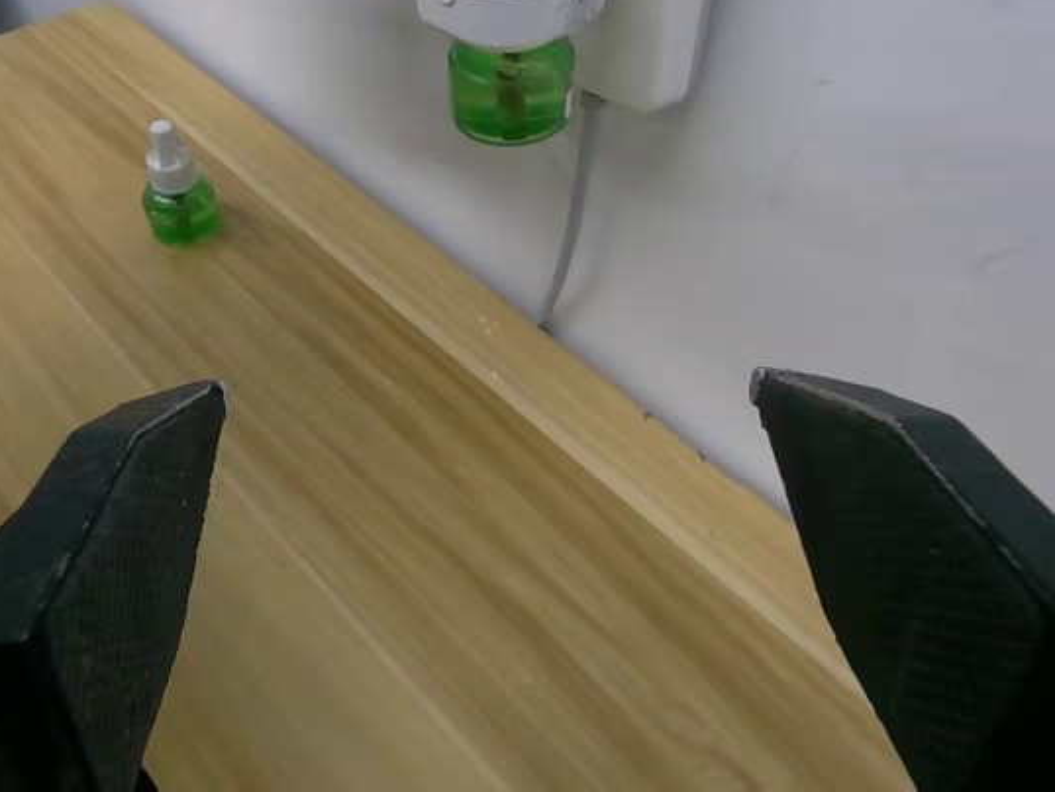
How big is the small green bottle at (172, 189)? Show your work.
Real span ≈ 6.4 cm
Edges: (151, 146), (197, 239)
Span in pixels = √((197 - 151)² + (239 - 146)²) = 104 px
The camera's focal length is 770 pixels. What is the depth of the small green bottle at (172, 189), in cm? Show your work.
Distance = focal length · real span / span in pixels = 770 · 6.4 / 104 = 47.4 cm
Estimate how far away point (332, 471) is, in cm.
38.6
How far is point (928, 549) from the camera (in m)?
0.069
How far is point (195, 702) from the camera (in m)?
0.311
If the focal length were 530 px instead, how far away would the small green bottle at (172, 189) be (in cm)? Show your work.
Distance = focal length · real span / span in pixels = 530 · 6.4 / 104 = 32.6 cm
